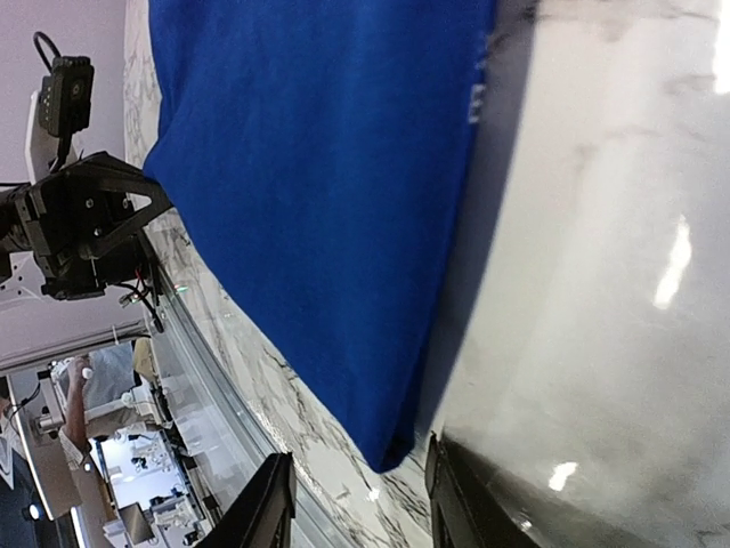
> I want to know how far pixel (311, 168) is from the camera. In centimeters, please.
10.2
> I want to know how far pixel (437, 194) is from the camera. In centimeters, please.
7.4
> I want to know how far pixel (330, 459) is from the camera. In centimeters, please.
15.3
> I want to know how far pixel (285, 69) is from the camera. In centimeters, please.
10.2
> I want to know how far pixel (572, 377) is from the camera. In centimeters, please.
6.3
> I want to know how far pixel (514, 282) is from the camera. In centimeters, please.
7.0
